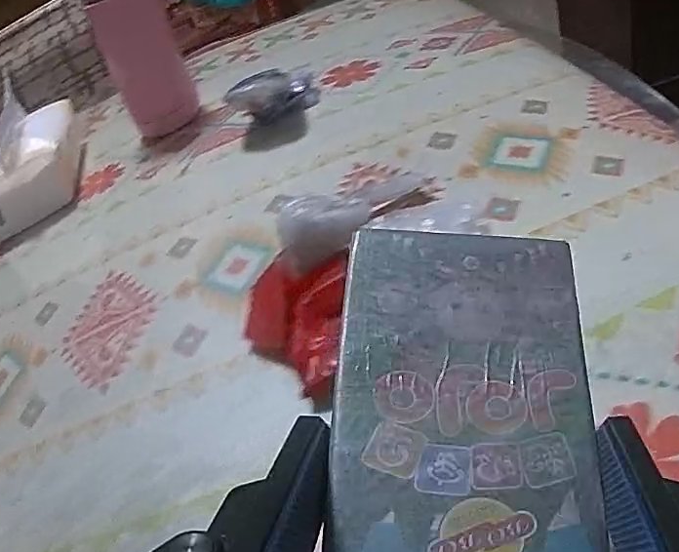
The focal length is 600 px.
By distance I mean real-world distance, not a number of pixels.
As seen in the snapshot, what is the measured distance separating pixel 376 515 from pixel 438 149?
0.31 m

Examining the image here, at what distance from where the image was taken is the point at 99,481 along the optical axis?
0.894 ft

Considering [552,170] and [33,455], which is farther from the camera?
[552,170]

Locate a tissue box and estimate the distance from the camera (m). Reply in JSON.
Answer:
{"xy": [31, 168], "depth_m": 0.476}

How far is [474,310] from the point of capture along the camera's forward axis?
13.0 cm

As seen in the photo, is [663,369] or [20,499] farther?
[20,499]

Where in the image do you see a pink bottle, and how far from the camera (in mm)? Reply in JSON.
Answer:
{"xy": [139, 56], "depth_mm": 495}

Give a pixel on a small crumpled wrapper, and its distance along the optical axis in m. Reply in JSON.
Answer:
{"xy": [270, 95], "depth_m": 0.450}

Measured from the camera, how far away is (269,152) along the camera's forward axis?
1.485 feet

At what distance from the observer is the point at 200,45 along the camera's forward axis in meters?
2.51

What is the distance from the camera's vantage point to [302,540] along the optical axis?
0.10 meters

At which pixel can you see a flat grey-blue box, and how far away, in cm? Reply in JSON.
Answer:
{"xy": [465, 407], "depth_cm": 11.6}

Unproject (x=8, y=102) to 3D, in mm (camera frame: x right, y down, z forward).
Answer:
(-323, -158, 492)

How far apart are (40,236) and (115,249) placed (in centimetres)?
12.0

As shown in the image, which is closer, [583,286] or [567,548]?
[567,548]

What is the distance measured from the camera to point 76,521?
0.26 m

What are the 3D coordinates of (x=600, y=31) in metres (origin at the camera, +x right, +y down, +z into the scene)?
(0.717, -0.708, 1.490)

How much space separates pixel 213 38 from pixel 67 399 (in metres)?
2.49

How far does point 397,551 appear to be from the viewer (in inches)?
3.98

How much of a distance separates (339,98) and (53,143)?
26.4 cm

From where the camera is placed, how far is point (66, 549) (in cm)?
24.9

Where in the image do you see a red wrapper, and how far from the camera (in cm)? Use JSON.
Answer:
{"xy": [299, 309], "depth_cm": 28.4}
